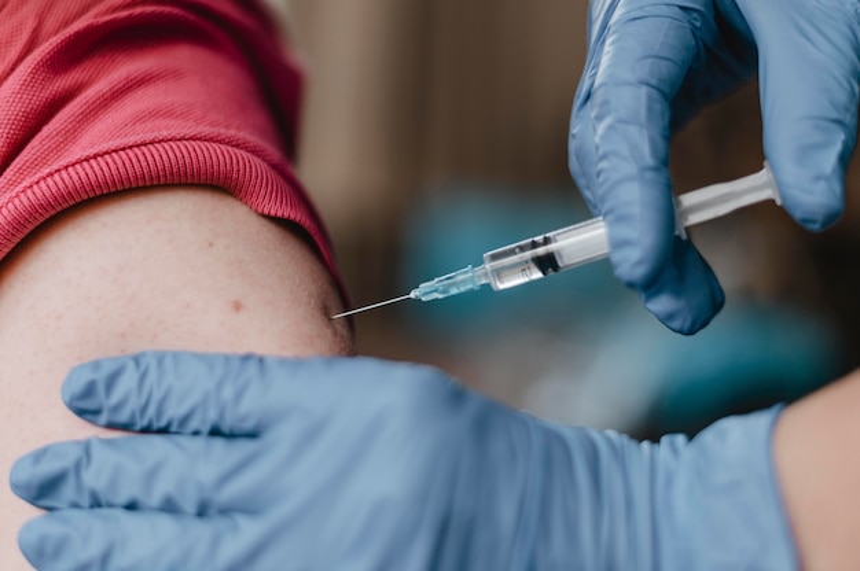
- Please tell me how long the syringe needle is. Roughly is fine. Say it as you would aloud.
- Twenty-three millimetres.
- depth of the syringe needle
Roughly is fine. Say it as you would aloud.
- Three hundred thirty-six millimetres.
